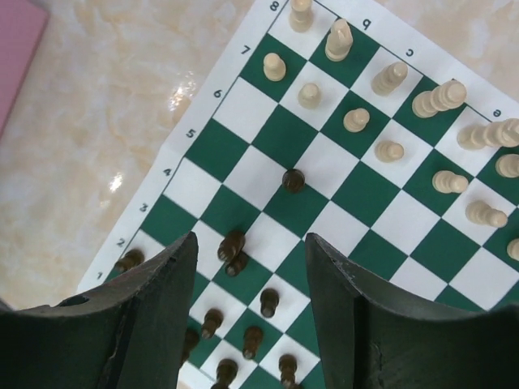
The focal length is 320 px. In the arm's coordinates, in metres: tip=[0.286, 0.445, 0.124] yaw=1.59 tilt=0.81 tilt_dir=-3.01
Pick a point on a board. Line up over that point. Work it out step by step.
Board: pixel (212, 184)
Spot straight below the gripper: (268, 214)
Error right in the picture ≈ -0.045 m
Error up in the picture ≈ 0.023 m
Picture right, in the arm's axes = (cos(yaw), sin(yaw)) = (cos(1.59), sin(1.59)) = (-0.019, 1.000)
Picture up, in the arm's axes = (-sin(yaw), cos(yaw)) = (-1.000, -0.019)
Move = error right · picture right + error up · picture up = -0.045 · (-0.019, 1.000) + 0.023 · (-1.000, -0.019) = (-0.022, -0.045) m
Goal = tip + move = (0.286, 0.445) + (-0.022, -0.045) = (0.264, 0.400) m
Length of the move = √((-0.022)² + (-0.045)²) = 0.050 m
Lined up to begin with (within 0.02 m)? 0.050 ≥ 0.02, so no
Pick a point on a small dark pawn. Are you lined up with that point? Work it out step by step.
Small dark pawn: pixel (213, 319)
Spot straight below the gripper: (268, 214)
Error right in the picture ≈ -0.042 m
Error up in the picture ≈ -0.084 m
Picture right, in the arm's axes = (cos(yaw), sin(yaw)) = (cos(1.59), sin(1.59)) = (-0.019, 1.000)
Picture up, in the arm's axes = (-sin(yaw), cos(yaw)) = (-1.000, -0.019)
Move = error right · picture right + error up · picture up = -0.042 · (-0.019, 1.000) + (-0.084) · (-1.000, -0.019) = (0.085, -0.040) m
Goal = tip + move = (0.286, 0.445) + (0.085, -0.040) = (0.371, 0.405) m
Length of the move = √(0.085² + (-0.040)²) = 0.094 m
Lined up (within 0.02 m)? 0.094 ≥ 0.02, so no
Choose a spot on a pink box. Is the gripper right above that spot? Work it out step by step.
Pink box: pixel (22, 20)
Spot straight below the gripper: (268, 214)
Error right in the picture ≈ -0.196 m
Error up in the picture ≈ 0.151 m
Picture right, in the arm's axes = (cos(yaw), sin(yaw)) = (cos(1.59), sin(1.59)) = (-0.019, 1.000)
Picture up, in the arm's axes = (-sin(yaw), cos(yaw)) = (-1.000, -0.019)
Move = error right · picture right + error up · picture up = -0.196 · (-0.019, 1.000) + 0.151 · (-1.000, -0.019) = (-0.147, -0.199) m
Goal = tip + move = (0.286, 0.445) + (-0.147, -0.199) = (0.139, 0.246) m
Length of the move = √((-0.147)² + (-0.199)²) = 0.247 m
Lined up (within 0.02 m)? 0.247 ≥ 0.02, so no
